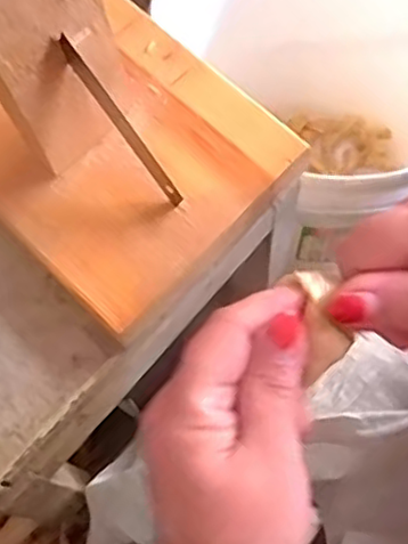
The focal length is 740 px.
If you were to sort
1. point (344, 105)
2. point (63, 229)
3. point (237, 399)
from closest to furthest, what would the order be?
point (237, 399)
point (63, 229)
point (344, 105)

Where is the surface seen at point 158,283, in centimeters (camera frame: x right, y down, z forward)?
(-2.2, 0.6, 36.7)

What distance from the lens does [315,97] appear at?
886 mm

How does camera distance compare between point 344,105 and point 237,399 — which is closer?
point 237,399

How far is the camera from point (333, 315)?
10.83 inches

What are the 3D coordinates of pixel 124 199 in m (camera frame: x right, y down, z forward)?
(-0.041, -0.037, 0.383)

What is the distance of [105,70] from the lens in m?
0.359

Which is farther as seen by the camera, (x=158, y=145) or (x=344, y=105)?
(x=344, y=105)

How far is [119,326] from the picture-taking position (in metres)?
0.359

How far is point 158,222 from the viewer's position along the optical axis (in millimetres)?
376

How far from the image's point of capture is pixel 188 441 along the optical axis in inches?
10.31

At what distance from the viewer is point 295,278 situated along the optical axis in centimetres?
28.4

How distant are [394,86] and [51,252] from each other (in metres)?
0.548

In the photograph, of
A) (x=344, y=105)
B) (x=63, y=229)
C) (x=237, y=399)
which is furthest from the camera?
(x=344, y=105)

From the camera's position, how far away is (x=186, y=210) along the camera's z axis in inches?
14.87

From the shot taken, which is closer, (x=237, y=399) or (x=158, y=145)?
(x=237, y=399)

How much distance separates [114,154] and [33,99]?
0.224ft

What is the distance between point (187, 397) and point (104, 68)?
0.175 m

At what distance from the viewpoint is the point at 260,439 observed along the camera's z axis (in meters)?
0.261

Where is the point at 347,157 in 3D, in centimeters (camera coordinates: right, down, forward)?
(17.3, -13.7, 89.5)

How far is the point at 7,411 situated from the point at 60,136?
139mm

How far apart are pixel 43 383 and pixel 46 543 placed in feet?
1.167

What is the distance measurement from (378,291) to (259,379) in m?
0.054
